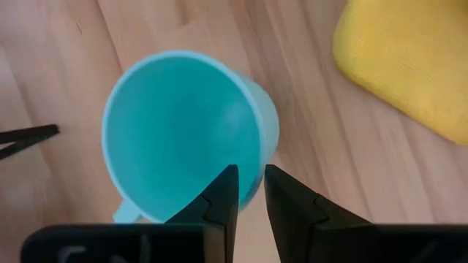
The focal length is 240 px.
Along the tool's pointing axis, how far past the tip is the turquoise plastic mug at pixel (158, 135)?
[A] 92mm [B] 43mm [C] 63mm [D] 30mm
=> [B] 43mm
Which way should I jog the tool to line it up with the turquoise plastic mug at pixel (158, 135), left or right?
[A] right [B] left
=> [B] left
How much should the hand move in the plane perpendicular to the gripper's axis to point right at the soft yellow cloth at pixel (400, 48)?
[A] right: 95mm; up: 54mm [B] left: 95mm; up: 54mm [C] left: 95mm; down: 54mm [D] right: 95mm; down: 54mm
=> [A] right: 95mm; up: 54mm
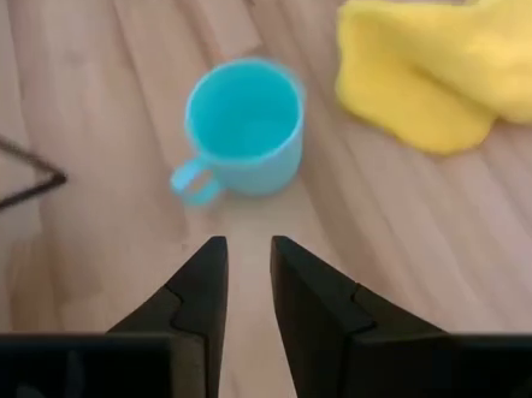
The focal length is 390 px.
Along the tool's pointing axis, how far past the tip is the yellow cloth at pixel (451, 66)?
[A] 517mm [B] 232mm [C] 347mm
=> [B] 232mm
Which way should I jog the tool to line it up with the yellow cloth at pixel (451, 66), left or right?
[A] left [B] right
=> [B] right
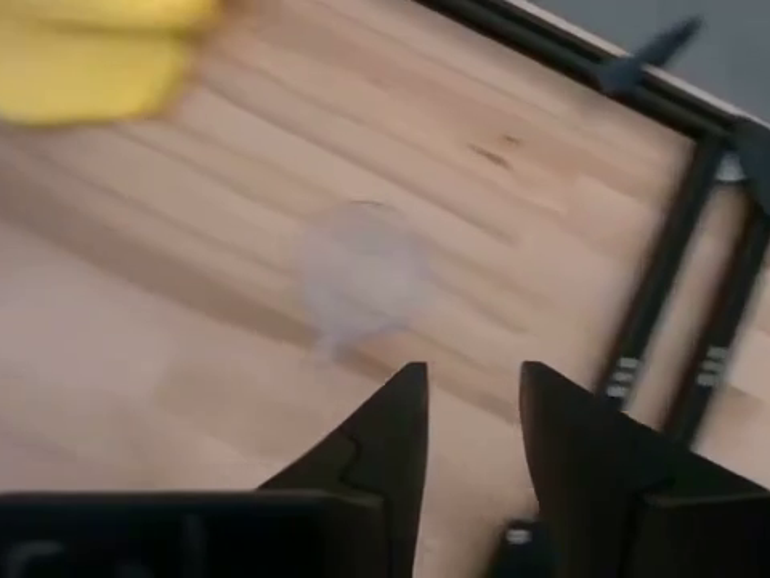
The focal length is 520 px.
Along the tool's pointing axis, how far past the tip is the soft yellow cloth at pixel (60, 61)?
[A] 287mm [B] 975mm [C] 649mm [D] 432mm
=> [A] 287mm
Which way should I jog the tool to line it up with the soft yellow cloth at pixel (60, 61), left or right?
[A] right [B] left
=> [B] left
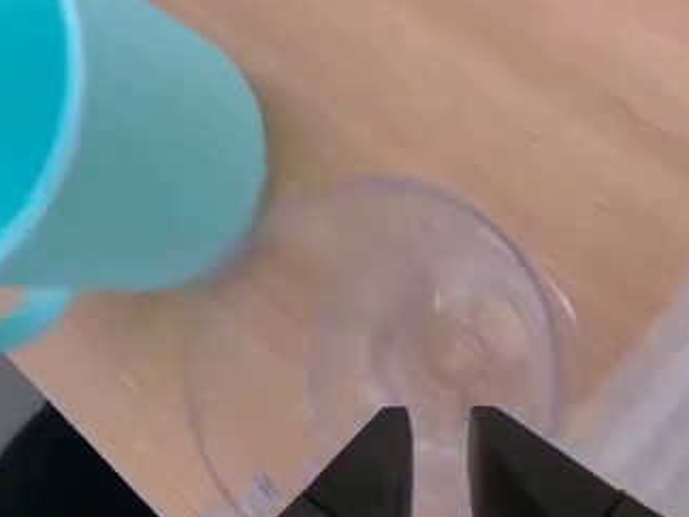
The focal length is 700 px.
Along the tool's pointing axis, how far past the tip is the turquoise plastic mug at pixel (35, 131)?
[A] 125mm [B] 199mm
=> [A] 125mm
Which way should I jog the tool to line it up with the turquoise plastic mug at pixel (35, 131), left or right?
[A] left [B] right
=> [A] left
